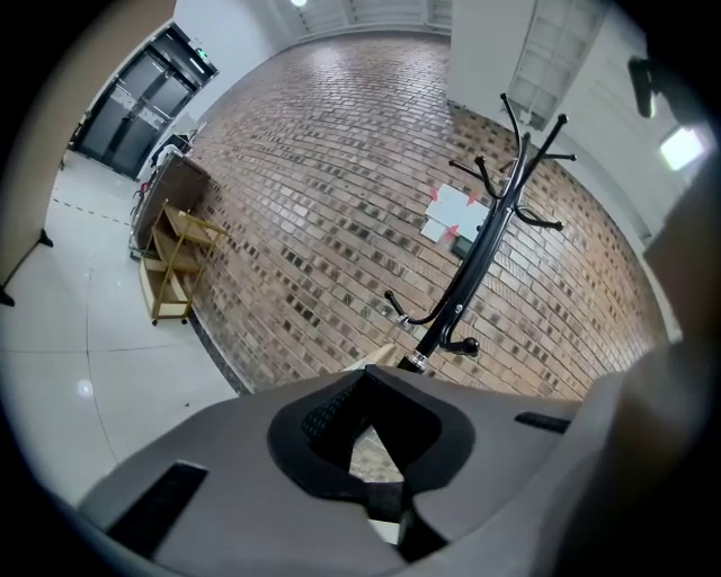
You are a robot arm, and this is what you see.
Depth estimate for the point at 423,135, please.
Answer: About 75.2 cm.
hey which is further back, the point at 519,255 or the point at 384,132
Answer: The point at 384,132.
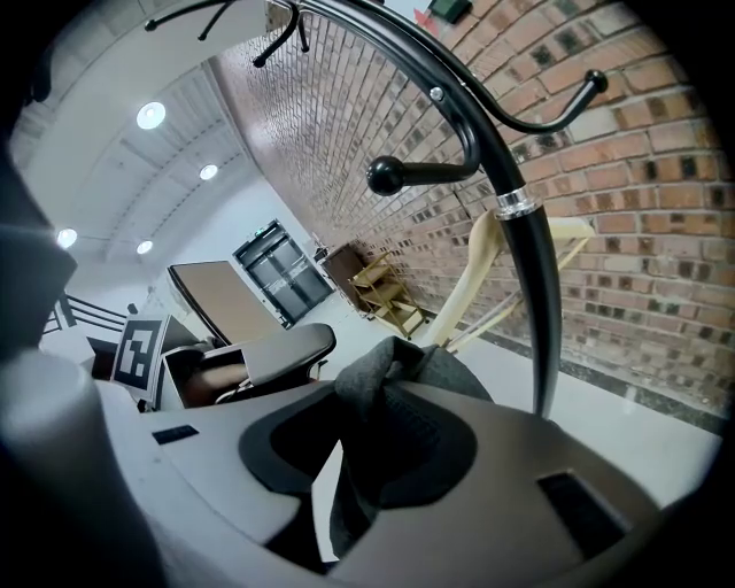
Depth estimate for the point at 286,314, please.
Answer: About 509.4 cm.
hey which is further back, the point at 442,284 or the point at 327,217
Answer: The point at 327,217.
